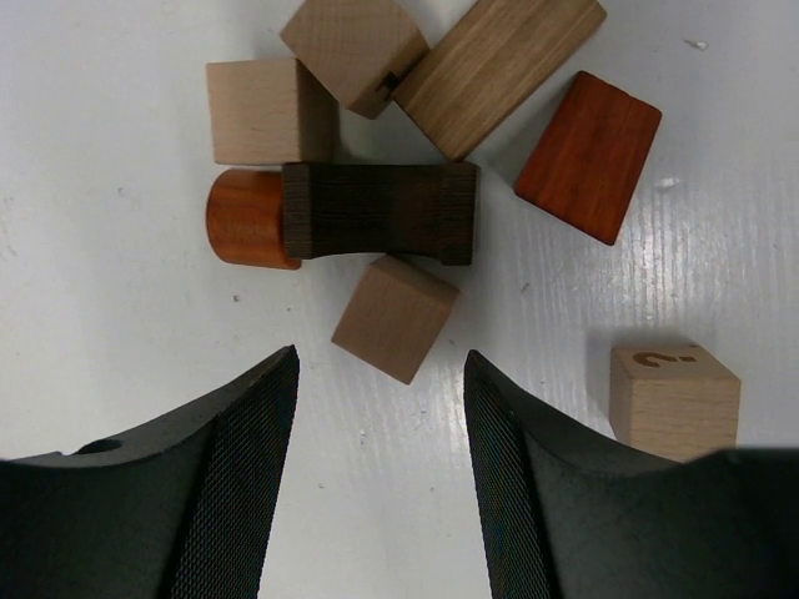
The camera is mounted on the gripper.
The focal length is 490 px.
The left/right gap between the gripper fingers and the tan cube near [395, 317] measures 0.2 inches right.
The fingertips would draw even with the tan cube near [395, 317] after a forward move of 0.5 inches.
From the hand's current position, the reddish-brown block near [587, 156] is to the right.
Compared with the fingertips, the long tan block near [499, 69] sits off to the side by 1.4 inches right.
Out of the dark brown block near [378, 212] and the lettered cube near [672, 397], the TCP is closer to the dark brown block.
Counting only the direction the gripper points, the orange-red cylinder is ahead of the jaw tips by 1.9 inches.
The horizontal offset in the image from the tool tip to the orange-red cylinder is 1.8 inches left.
